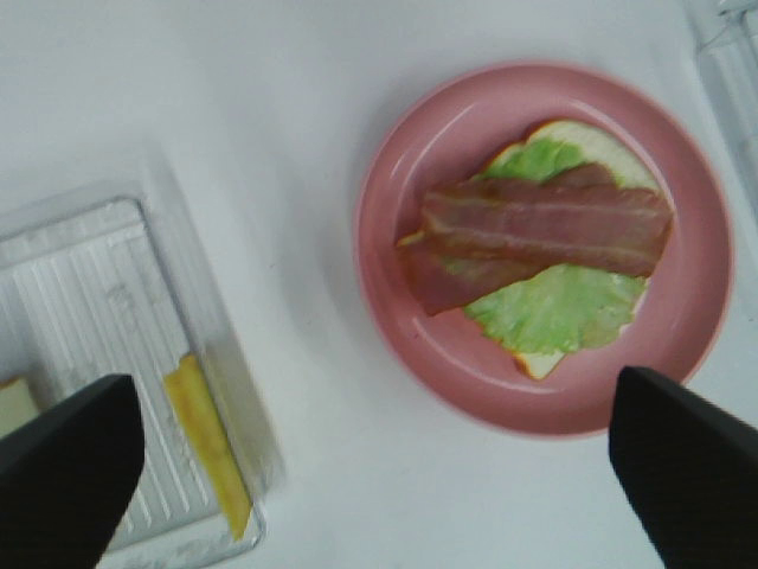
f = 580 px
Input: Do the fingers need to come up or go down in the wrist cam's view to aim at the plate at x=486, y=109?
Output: up
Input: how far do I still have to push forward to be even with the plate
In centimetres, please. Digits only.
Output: 24.1
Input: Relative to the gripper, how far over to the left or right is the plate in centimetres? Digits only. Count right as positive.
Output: +6.6
